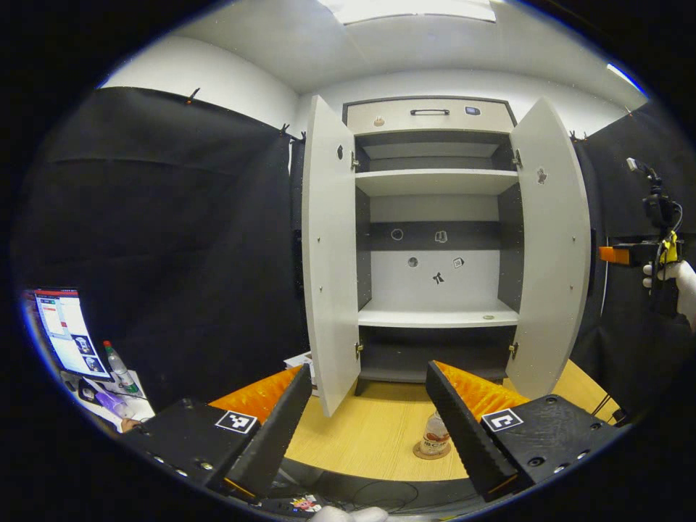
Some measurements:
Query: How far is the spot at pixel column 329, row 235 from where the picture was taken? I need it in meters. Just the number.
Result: 0.442
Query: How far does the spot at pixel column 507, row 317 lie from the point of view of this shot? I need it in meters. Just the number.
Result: 0.511
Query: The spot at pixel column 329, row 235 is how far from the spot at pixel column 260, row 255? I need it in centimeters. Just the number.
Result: 71.3
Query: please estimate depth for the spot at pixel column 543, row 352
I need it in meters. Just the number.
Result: 0.324
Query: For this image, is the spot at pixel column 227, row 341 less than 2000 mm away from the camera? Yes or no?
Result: yes
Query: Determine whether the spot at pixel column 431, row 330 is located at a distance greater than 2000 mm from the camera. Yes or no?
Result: no
